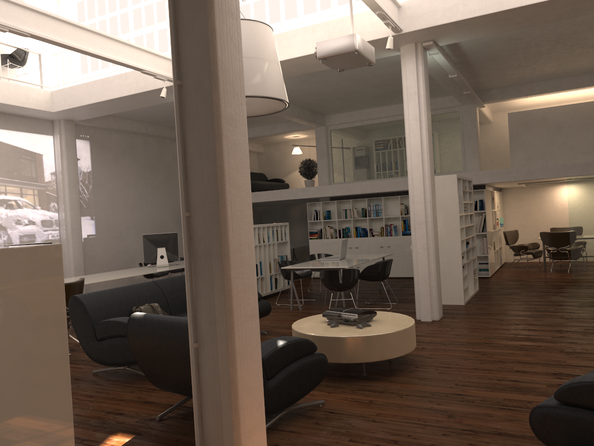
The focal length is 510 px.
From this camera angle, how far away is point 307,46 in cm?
944

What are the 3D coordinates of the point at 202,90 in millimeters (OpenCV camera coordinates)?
(-667, -938, 3642)

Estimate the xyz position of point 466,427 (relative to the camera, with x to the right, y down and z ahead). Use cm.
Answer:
(154, 185, 468)

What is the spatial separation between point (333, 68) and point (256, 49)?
1.09m

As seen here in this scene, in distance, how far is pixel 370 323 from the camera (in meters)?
6.67

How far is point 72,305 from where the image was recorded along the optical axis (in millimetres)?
7060

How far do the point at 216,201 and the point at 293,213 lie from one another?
1858 cm

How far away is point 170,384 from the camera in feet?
16.7

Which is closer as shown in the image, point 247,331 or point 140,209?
point 247,331

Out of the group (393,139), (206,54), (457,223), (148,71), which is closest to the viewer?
(206,54)

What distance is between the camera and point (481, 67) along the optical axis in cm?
1232

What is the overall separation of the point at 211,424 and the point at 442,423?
7.50 feet

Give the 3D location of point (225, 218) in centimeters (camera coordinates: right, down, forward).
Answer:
(-51, -3, 363)

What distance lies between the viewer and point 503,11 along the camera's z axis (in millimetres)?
8002

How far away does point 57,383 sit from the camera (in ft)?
10.9

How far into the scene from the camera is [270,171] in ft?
74.3

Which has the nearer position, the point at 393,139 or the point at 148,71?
the point at 148,71

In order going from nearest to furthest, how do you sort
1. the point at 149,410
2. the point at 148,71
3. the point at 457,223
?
1. the point at 149,410
2. the point at 148,71
3. the point at 457,223

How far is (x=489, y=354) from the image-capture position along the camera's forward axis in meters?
6.94

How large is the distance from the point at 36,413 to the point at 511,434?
12.3 feet

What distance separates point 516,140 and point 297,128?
22.7ft

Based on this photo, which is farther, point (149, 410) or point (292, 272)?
point (292, 272)

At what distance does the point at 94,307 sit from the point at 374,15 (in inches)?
256
